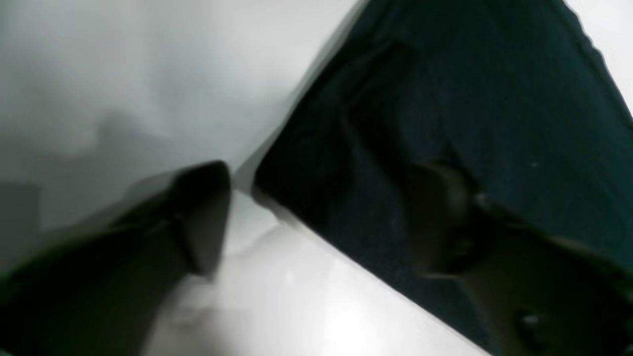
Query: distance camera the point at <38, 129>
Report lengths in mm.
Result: Roughly 109 mm
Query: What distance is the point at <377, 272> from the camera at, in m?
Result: Roughly 0.155 m
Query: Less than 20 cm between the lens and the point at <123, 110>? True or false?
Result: True
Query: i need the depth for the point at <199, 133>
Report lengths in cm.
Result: Roughly 13.3 cm
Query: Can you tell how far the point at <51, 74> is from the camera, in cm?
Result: Roughly 10.9 cm
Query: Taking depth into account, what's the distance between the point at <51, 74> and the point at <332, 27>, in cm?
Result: Roughly 13.8 cm
